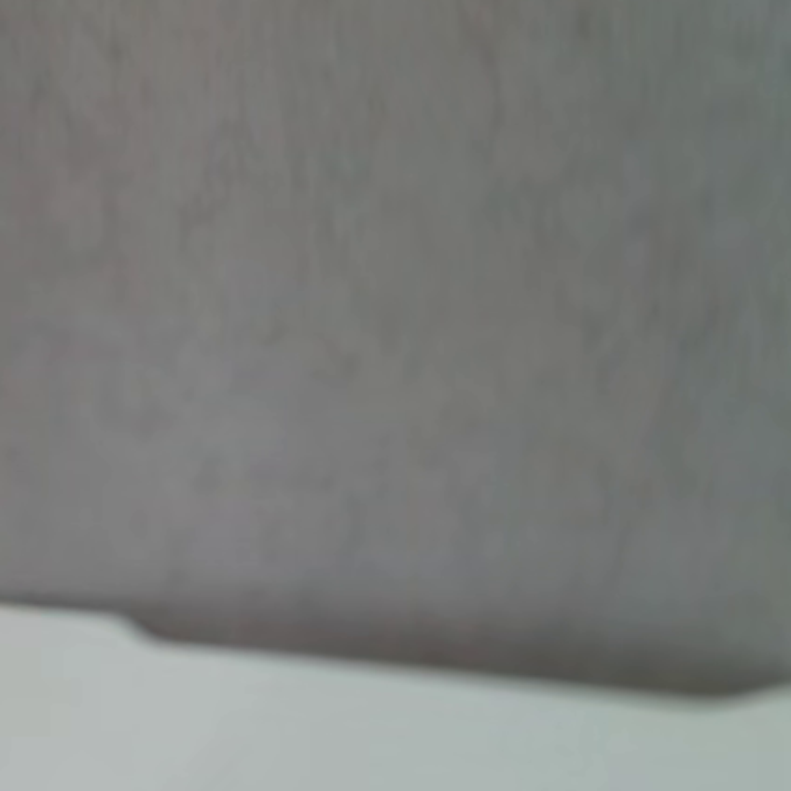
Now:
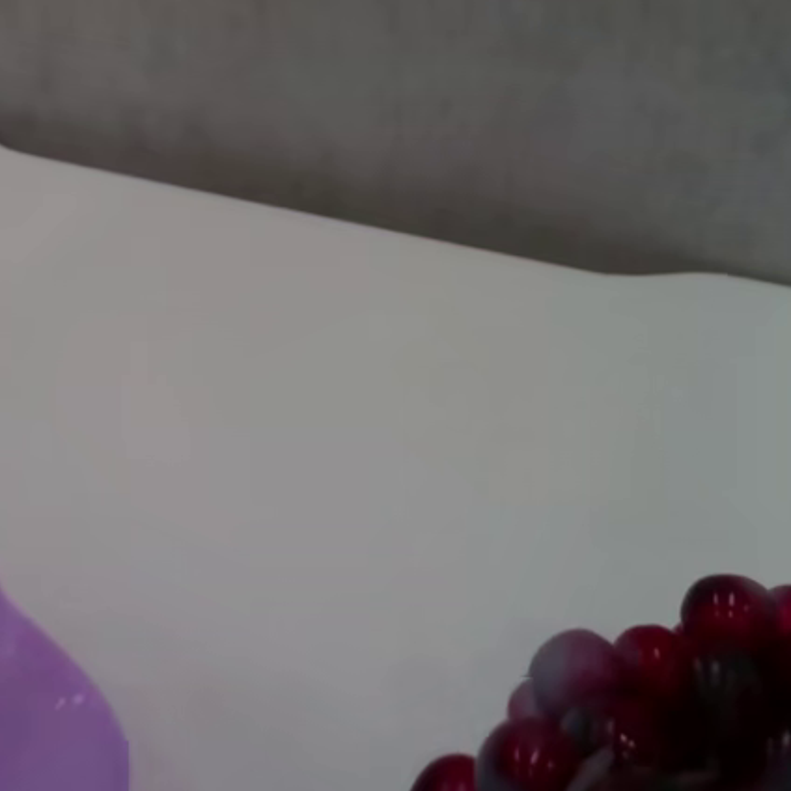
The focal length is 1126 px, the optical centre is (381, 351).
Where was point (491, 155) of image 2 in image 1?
[554, 625]
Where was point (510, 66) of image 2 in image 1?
[558, 552]
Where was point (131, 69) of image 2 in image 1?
[229, 575]
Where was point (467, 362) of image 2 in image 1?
out of view
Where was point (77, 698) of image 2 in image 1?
out of view
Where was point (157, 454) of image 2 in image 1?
out of view
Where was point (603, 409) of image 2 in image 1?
out of view
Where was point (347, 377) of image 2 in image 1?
out of view
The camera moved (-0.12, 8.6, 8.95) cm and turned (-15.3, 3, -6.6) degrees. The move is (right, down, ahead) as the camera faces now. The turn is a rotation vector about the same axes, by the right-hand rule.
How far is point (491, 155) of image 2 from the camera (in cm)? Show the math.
In image 1: (554, 625)
Lens distortion: small
With the camera's turn undone = (554, 625) rotated by (15.3, -3, 6.6) degrees = (475, 333)
Shift in y = 333 − 155 = 178 px
Pixels from centre = 333 − 351 = -18 px
Depth = (focal length × move down − pixels from centre × move ahead) ÷ shift = (1126 × 8.6 − (-18) × 8.95) ÷ 178 = (9683.6 − (-161.1)) ÷ 178 = 9844.7 ÷ 178 = 55.3 cm
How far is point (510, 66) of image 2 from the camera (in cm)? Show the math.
In image 1: (558, 552)
Lens distortion: small
With the camera's turn undone = (558, 552) rotated by (15.3, -3, 6.6) degrees = (489, 264)
Shift in y = 264 − 66 = 198 px
Pixels from centre = 264 − 351 = -87 px
Depth = (focal length × move down − pixels from centre × move ahead) ÷ shift = (1126 × 8.6 − (-87) × 8.95) ÷ 198 = (9683.6 − (-778.65)) ÷ 198 = 10462.25 ÷ 198 = 52.8 cm
